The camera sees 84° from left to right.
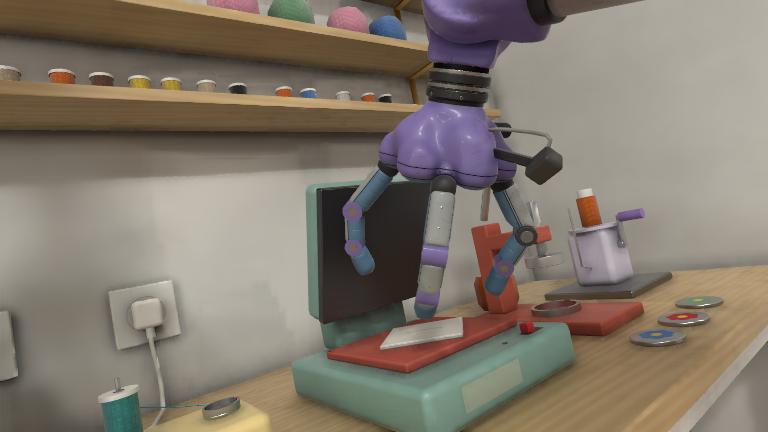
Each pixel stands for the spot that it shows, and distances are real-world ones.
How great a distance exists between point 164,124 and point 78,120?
0.110 m

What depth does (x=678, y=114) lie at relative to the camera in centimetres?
86.9

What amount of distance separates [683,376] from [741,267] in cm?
56.4

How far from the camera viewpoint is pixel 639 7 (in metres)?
0.902

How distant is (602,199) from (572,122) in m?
0.202

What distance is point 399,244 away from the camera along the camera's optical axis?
0.565 m

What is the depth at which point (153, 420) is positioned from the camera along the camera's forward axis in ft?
1.874

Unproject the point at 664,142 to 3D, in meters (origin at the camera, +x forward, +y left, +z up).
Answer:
(0.894, -0.590, 0.155)

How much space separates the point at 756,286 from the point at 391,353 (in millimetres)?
575

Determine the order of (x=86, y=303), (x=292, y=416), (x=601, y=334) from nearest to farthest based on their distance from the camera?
(x=292, y=416), (x=601, y=334), (x=86, y=303)

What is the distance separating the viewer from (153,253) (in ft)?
2.131

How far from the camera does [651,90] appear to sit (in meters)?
0.902

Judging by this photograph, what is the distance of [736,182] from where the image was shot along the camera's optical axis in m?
0.807

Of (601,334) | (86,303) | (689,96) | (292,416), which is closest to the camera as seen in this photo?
(292,416)

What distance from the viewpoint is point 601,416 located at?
33.5 centimetres

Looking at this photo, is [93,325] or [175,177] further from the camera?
[175,177]

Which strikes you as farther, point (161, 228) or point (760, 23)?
point (760, 23)

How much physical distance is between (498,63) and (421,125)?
92.7cm

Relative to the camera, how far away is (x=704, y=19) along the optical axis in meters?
0.817

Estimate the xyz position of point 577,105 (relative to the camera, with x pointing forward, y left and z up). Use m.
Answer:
(1.032, -0.470, 0.268)

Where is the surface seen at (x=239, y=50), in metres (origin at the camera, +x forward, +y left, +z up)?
(0.759, 0.258, 0.296)

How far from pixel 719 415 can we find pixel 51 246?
123.5 centimetres

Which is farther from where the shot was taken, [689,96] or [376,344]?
[689,96]
